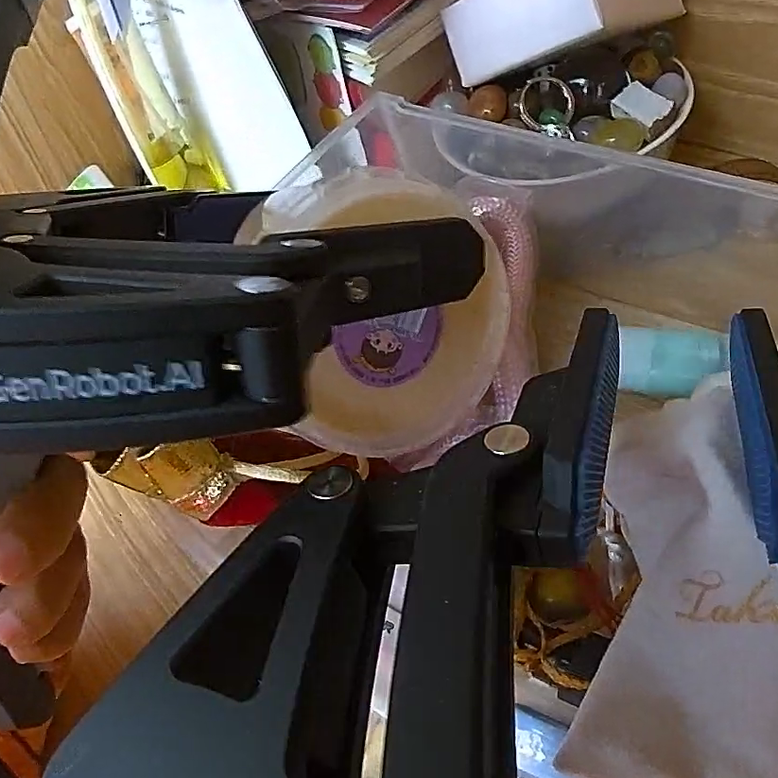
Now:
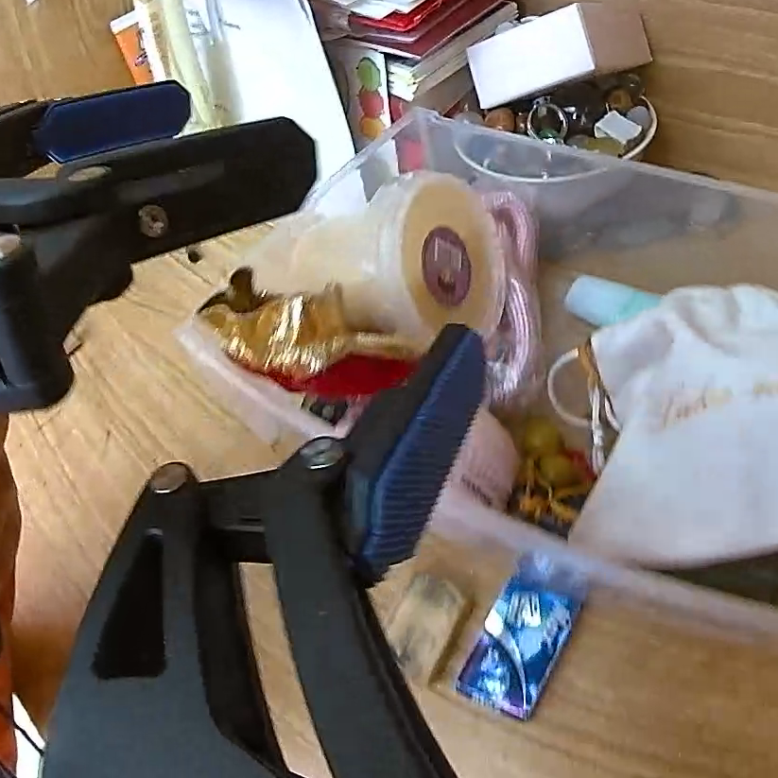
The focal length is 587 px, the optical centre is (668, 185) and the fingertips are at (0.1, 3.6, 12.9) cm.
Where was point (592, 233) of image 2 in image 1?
[611, 243]
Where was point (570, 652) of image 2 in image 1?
out of view
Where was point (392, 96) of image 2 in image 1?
[350, 80]
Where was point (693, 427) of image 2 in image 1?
[736, 637]
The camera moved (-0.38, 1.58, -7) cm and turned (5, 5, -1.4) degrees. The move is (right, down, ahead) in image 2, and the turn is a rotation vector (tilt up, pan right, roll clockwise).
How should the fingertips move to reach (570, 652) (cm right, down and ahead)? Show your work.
Match in image 1: out of view, so can't triangulate
Depth: about 14.2 cm
Right of the camera: about -3.2 cm
Down from the camera: about 15.0 cm
Offset = (right, down, depth) - fingertips = (-3.2, 15.0, 14.2) - (0.1, 3.6, 12.9) = (-3.3, 11.4, 1.3) cm
Is that point where the fingertips would close? no
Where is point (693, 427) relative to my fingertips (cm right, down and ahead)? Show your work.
Match in image 1: (736, 637)
Lens distortion: too large to triangulate
Depth: about 13.6 cm
Right of the camera: about 0.6 cm
Down from the camera: about 6.0 cm
Offset = (right, down, depth) - fingertips = (0.6, 6.0, 13.6) - (0.1, 3.6, 12.9) = (0.5, 2.4, 0.7) cm
Is that point where the fingertips would close? no
